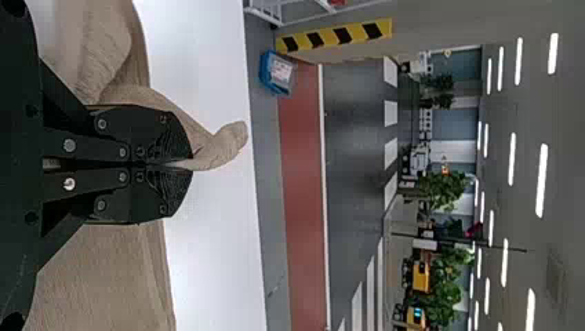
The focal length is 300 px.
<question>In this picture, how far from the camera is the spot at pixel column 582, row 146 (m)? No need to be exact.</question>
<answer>3.77</answer>
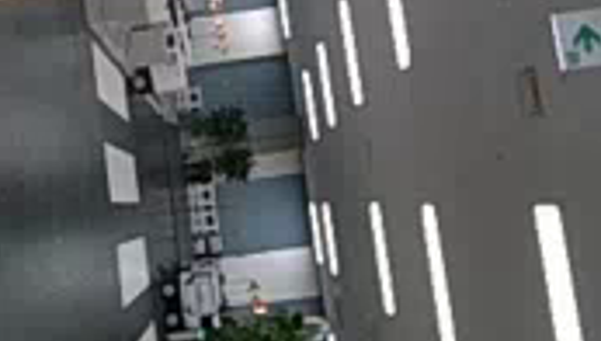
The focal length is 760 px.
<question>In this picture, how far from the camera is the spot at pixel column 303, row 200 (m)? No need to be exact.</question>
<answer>11.91</answer>
